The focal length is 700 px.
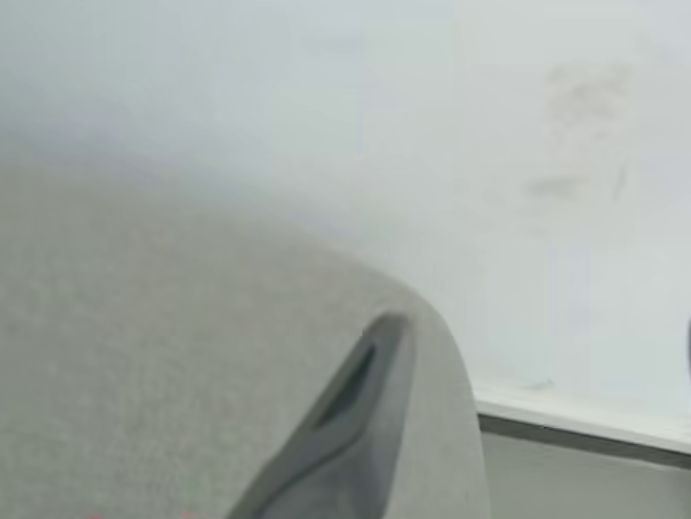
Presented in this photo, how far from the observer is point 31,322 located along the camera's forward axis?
1.079ft

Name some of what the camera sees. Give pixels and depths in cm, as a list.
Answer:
- white wall (545, 6): 48.4 cm

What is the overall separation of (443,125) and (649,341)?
0.367m

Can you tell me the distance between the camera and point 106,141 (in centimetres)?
57.6

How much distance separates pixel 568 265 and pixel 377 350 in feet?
1.941

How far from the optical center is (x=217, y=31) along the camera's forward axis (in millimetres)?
513

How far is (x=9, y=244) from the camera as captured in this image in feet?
1.165

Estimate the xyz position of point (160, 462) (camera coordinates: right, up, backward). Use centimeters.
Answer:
(-7.2, -8.2, -30.3)

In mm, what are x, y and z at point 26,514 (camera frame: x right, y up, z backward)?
(-109, -90, -274)

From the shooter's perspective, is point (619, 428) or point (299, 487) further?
point (619, 428)

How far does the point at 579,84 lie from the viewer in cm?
52.2

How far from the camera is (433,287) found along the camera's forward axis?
2.198 ft

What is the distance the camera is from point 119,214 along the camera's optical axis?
395 mm

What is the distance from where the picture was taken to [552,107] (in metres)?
0.537

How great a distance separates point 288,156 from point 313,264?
0.573ft

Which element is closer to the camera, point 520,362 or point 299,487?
point 299,487

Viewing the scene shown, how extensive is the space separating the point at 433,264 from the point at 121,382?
372 millimetres

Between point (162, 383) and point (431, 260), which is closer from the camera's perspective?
point (162, 383)
